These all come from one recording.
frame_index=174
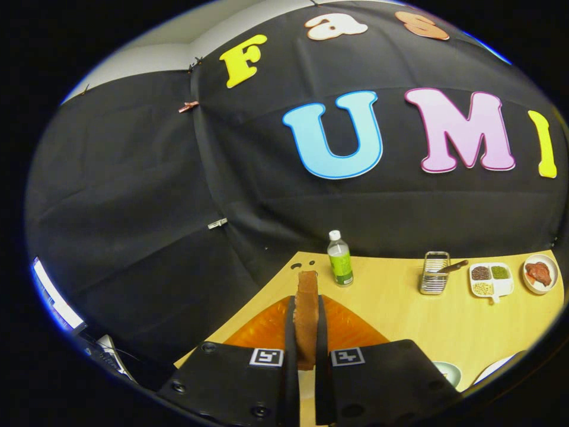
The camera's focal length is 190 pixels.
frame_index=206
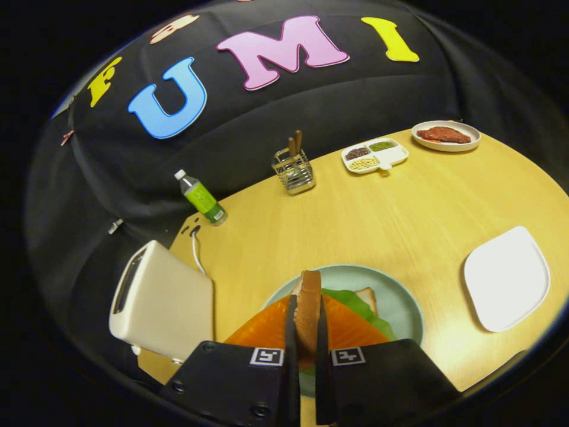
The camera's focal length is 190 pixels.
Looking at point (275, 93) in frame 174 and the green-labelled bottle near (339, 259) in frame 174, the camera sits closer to the green-labelled bottle near (339, 259) in frame 174.
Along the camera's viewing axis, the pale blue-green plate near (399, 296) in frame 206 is 17.3 centimeters out.
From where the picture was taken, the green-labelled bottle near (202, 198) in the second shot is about 51.7 centimeters away.
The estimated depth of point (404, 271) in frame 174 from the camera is 49.9 centimeters.
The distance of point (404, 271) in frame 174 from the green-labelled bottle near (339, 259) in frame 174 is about 22.8 centimeters.
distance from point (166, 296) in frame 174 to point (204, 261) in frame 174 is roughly 27.3 centimeters
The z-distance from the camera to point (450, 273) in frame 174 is 40.1 centimeters.
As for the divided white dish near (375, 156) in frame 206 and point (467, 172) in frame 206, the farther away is the divided white dish near (375, 156) in frame 206.
